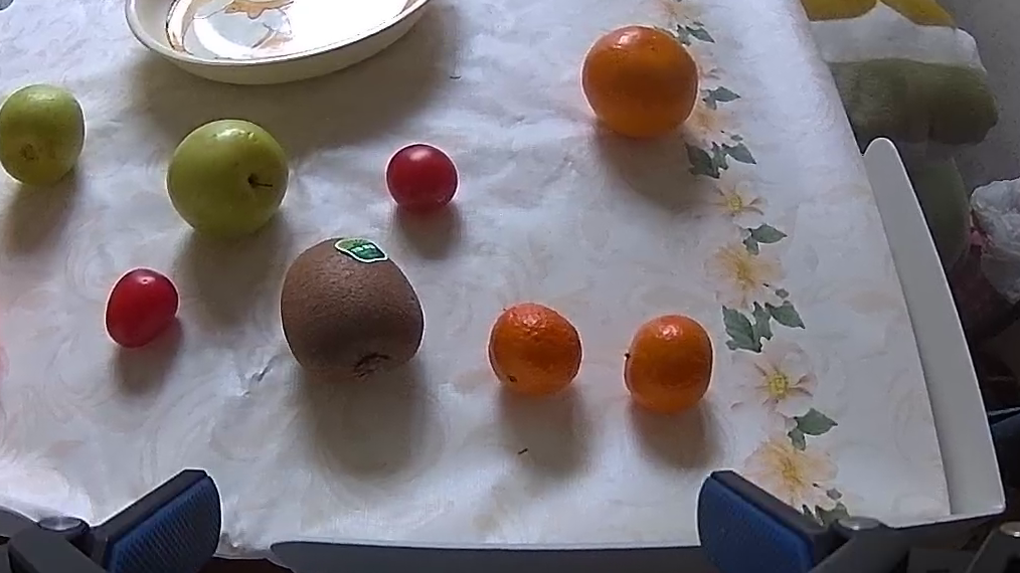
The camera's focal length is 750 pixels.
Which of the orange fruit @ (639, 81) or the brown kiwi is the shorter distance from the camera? The brown kiwi sits closer.
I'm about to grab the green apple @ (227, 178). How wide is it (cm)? It's about 5.1 cm across.
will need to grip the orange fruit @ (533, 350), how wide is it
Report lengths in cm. Close to 3.4 cm.
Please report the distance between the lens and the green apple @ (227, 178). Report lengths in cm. Somewhere near 29.7 cm.
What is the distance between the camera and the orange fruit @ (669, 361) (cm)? The orange fruit @ (669, 361) sits about 26.2 cm away.
